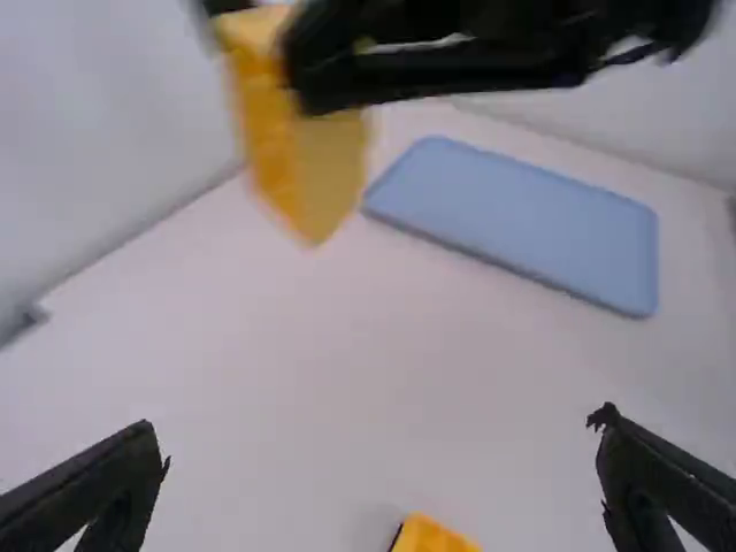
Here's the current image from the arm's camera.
How far forward of the tool tip is the yellow block located at (422, 535), along the tool axis?
1. 5 in
2. 1 in
3. 10 in
4. 2 in
-> 1
Across and up/down, how far is the yellow block located at (422, 535) from where the TCP is pointing?
1. left 1 in, up 8 in
2. left 1 in, down 8 in
3. right 1 in, up 8 in
4. right 1 in, down 8 in
-> 4
